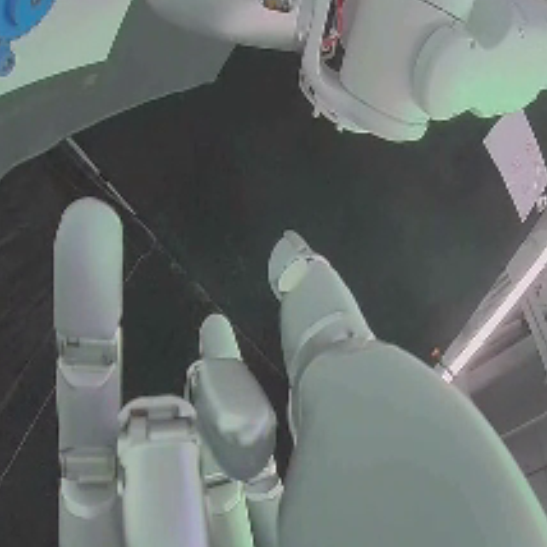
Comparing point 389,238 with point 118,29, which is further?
point 389,238

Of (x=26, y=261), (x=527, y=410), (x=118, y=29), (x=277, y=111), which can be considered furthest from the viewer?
(x=527, y=410)

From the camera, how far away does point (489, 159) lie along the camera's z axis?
1066 mm

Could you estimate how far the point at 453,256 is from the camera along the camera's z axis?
1.154 metres

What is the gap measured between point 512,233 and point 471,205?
0.220 m

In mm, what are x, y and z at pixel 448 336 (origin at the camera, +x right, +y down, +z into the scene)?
(676, 174, 1216)

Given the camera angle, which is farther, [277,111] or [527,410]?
[527,410]

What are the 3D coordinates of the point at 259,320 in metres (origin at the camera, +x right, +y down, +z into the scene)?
(-0.048, 0.127, 1.165)

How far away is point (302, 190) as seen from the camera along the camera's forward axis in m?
1.083

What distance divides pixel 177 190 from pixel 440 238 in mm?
884

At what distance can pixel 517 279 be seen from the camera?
7.406 ft

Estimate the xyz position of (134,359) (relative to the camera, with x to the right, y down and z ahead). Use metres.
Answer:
(-0.374, 0.168, 0.876)

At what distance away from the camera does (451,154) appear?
106.3 centimetres

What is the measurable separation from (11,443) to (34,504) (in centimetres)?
11.4

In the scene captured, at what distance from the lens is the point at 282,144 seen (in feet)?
3.429

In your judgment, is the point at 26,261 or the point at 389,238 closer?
the point at 26,261

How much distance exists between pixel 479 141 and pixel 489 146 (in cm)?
4.4

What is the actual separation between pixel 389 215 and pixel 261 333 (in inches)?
20.84

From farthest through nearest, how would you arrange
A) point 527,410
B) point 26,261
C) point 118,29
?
point 527,410
point 26,261
point 118,29

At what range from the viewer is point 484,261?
1.160 metres

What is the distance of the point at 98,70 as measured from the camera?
36.3 centimetres

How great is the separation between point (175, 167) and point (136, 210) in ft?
0.536

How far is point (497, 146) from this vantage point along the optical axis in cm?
105.5
